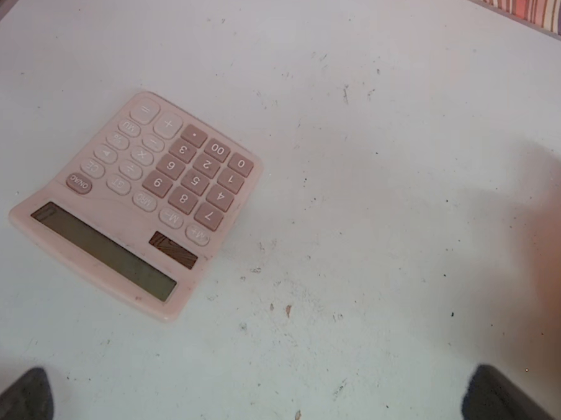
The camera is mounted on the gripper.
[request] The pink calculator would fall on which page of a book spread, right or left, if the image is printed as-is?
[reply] left
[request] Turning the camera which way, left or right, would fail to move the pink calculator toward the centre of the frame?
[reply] right
